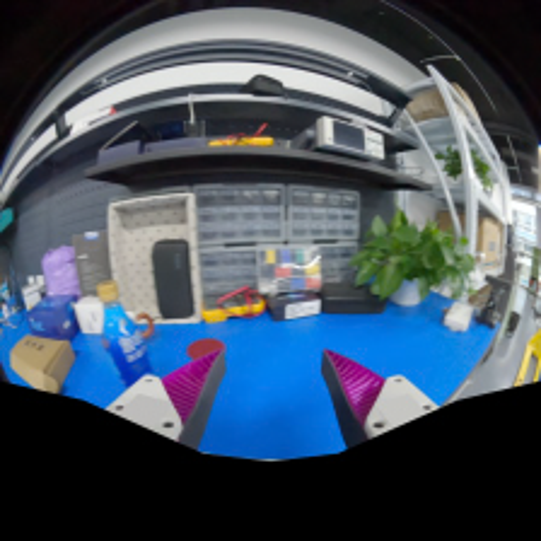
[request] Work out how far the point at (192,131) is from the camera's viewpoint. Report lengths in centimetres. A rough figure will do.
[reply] around 55 cm
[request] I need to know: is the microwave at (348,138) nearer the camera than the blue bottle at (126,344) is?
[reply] nope
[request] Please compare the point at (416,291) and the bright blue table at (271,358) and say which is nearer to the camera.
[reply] the bright blue table at (271,358)
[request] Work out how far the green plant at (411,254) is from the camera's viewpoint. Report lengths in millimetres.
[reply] around 509 mm
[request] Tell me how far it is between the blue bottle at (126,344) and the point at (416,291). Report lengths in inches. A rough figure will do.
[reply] around 32 in
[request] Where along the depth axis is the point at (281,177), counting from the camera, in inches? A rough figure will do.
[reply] around 30 in
